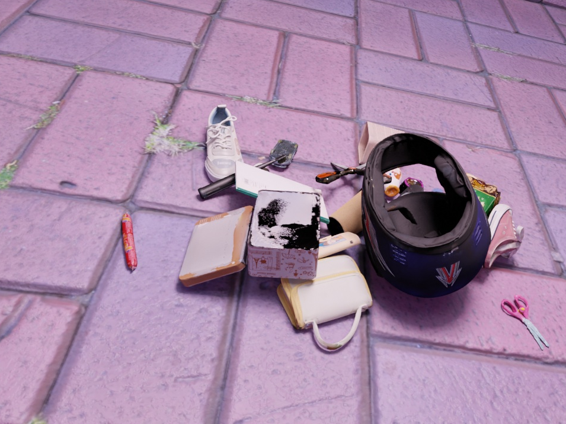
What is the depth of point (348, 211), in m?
1.169
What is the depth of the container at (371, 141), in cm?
143.5
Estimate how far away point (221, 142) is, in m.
1.248
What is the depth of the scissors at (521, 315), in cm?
113.2
